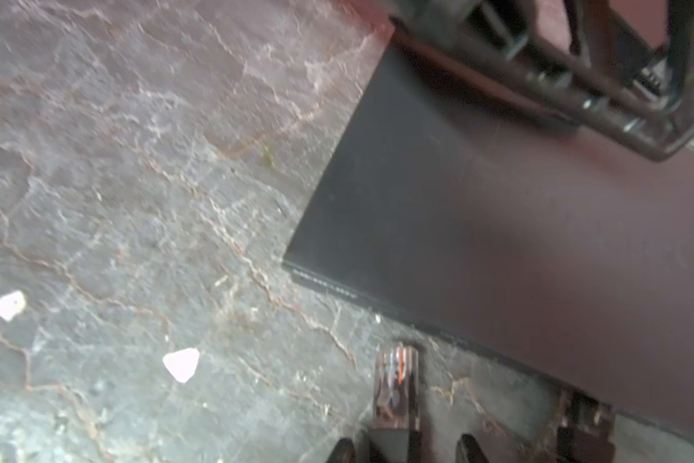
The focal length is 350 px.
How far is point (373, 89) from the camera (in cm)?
11.7
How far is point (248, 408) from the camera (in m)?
0.102
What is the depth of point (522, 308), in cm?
10.2
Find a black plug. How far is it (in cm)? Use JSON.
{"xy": [394, 434], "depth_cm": 10.1}
